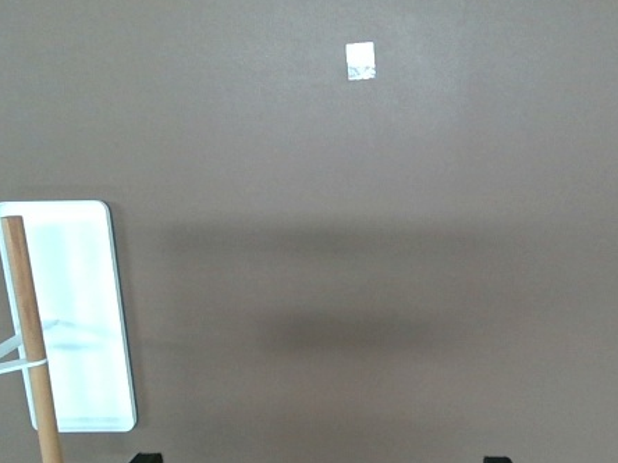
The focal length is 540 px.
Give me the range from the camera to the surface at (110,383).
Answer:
About 21.9 inches from the camera.
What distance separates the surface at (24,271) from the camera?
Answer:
I'd say 17.2 inches.
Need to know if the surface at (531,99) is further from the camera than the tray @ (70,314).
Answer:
no
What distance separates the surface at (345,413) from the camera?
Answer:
21.5 inches from the camera.
